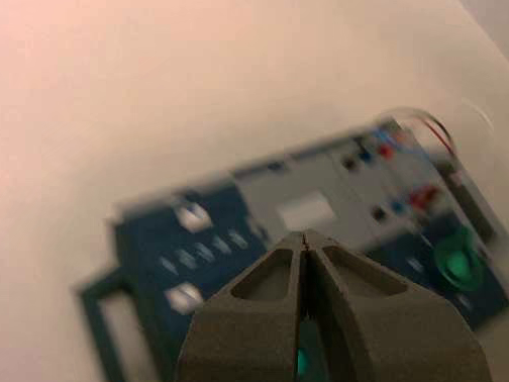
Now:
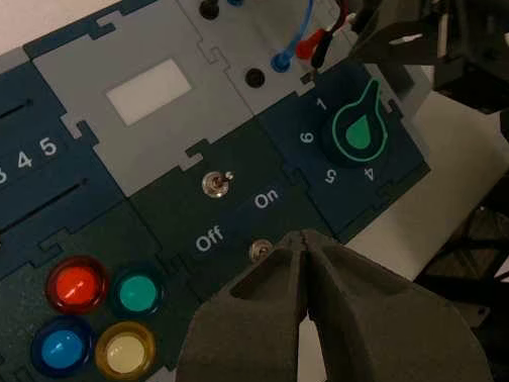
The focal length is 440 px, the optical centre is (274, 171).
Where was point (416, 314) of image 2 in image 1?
on the gripper
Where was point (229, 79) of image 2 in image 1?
[360, 212]
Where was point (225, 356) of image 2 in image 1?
on the gripper
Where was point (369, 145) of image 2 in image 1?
[465, 275]
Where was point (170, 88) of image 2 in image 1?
[320, 212]
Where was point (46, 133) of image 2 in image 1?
[238, 230]
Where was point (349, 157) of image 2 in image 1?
[451, 281]
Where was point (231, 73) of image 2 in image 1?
[362, 208]
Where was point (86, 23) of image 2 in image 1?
[270, 162]
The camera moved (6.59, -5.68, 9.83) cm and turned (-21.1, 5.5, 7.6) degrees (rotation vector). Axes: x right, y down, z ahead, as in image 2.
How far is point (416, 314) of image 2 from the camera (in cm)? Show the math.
Match in image 1: it moves with the camera, so can't triangulate
Estimated depth ≈ 8.1 cm
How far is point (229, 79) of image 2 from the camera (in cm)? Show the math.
Match in image 1: (360, 212)
Lens distortion: small
Corrected for the turn = (360, 212) rotated by (21.1, -5.5, -7.6) degrees = (313, 38)
Shift in x = 313 - 229 = 84 px
Pixels from centre = 313 - 274 = 39 px
Depth = (focal length * move right - pixels from centre * move ahead) / shift = (440 * 6.59 - 39 * 9.83) / 84 = (2899.6 - 383.37) / 84 = 2516.23 / 84 = 30.0 cm
